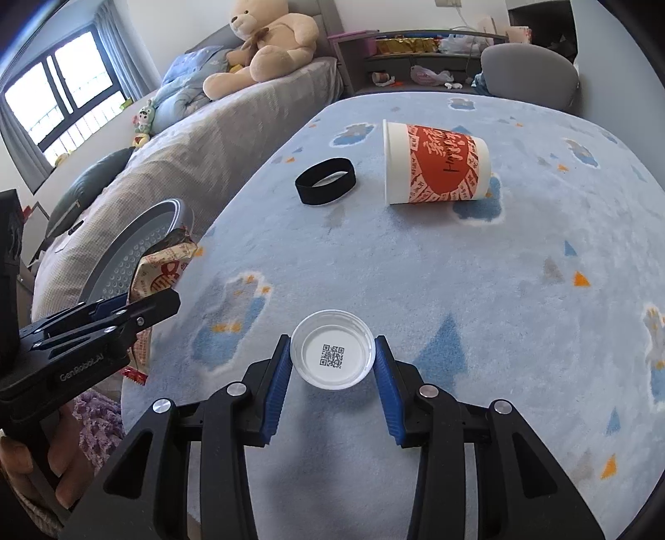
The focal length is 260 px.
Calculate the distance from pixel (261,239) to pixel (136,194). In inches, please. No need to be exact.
approximately 20 inches
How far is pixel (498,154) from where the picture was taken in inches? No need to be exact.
approximately 9 inches
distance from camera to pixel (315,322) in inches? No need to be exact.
approximately 5 inches
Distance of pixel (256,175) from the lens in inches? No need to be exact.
approximately 12 inches
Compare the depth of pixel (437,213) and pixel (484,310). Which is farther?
pixel (437,213)
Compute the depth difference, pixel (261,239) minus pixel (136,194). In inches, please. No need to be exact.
approximately -10 inches
